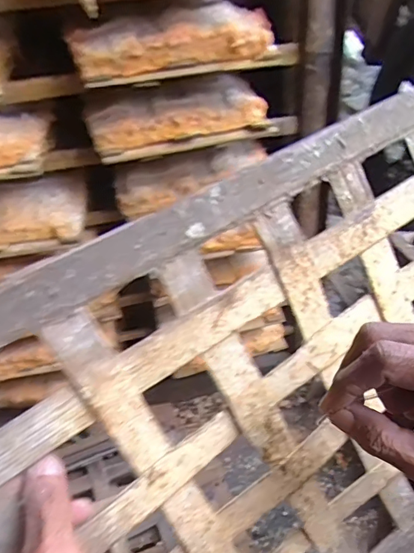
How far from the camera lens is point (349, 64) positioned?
207.0 centimetres

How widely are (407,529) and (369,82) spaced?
203.8cm

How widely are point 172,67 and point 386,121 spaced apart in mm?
302

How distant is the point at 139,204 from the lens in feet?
2.281

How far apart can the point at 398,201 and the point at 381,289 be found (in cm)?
6.5

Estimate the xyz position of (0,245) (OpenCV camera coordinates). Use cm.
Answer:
(-26.0, -2.0, 65.9)

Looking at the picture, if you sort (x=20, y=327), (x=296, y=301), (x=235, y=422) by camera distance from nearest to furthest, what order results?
(x=20, y=327)
(x=235, y=422)
(x=296, y=301)

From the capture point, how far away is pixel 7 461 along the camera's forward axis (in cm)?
23.4

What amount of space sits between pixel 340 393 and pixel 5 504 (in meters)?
0.191

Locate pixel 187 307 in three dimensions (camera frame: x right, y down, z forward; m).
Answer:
(-0.011, 0.025, 0.288)

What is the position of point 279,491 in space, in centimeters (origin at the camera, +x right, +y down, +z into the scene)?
(5.1, 15.3, 28.9)

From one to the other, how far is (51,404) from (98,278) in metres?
0.073

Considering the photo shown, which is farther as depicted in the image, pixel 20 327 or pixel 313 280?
pixel 313 280

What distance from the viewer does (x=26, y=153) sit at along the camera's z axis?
61.2cm

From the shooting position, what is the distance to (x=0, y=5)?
597 millimetres

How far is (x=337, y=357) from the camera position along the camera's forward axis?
32.4 cm

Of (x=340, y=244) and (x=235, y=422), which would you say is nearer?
(x=235, y=422)

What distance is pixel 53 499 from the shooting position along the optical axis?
22.5 cm

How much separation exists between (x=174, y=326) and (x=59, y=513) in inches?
4.88

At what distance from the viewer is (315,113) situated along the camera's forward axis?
70.0 centimetres

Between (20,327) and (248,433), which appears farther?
(248,433)

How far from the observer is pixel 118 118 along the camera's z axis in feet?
2.117

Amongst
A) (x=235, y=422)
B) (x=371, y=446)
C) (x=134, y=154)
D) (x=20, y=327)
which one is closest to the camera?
(x=371, y=446)
